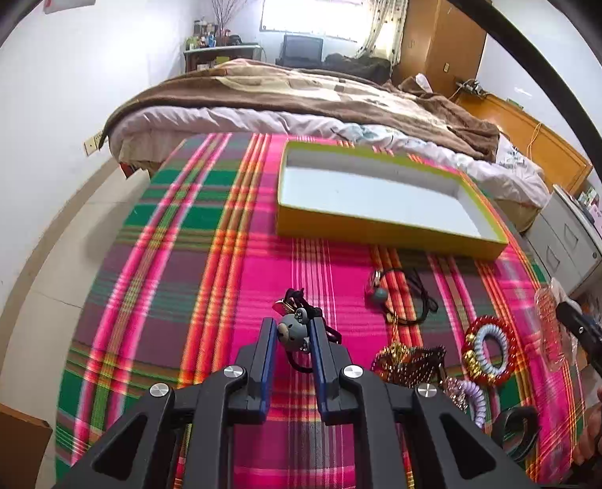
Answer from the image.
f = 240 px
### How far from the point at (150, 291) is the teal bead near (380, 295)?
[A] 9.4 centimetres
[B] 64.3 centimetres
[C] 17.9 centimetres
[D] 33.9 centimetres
C

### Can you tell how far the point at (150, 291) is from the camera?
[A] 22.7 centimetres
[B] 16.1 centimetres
B

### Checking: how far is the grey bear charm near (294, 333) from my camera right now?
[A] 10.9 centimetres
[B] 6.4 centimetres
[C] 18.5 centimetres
A

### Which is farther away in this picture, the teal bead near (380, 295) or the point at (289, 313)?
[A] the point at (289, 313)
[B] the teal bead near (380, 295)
B

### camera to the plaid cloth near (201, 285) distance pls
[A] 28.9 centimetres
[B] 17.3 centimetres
B

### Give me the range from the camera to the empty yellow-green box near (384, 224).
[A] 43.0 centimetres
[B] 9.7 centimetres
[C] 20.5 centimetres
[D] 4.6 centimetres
C

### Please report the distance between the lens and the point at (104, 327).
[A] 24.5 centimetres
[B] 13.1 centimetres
B

